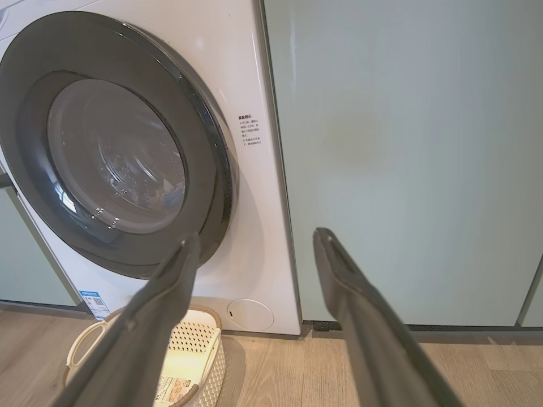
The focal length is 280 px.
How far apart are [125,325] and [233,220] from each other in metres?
0.44

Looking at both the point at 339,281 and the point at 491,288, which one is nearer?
the point at 339,281

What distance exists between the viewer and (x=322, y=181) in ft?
1.45

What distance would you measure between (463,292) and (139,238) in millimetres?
629

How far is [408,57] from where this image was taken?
0.35 metres

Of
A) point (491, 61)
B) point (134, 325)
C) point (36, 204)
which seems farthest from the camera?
point (36, 204)

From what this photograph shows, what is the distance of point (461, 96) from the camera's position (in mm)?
362

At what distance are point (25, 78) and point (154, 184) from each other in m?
0.27

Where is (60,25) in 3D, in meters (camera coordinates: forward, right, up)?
(0.361, -0.298, 0.252)

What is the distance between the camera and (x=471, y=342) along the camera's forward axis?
0.60 metres

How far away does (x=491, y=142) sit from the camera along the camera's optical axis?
386mm

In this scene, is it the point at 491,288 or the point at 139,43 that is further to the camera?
the point at 491,288

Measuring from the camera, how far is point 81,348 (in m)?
0.53

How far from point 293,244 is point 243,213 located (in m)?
0.11

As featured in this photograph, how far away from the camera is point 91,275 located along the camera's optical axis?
2.164 feet

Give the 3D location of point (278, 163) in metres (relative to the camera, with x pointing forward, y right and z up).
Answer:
(0.443, 0.010, 0.065)

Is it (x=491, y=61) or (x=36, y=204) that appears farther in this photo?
(x=36, y=204)

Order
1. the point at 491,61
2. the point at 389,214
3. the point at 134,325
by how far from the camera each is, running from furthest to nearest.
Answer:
the point at 389,214 → the point at 491,61 → the point at 134,325

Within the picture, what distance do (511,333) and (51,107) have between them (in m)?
0.98

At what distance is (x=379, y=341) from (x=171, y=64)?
40.2 cm

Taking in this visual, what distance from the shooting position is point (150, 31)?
0.37 metres

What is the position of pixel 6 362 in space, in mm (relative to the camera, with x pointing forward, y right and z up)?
(715, -757, -457)

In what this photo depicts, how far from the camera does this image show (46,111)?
46.7 cm
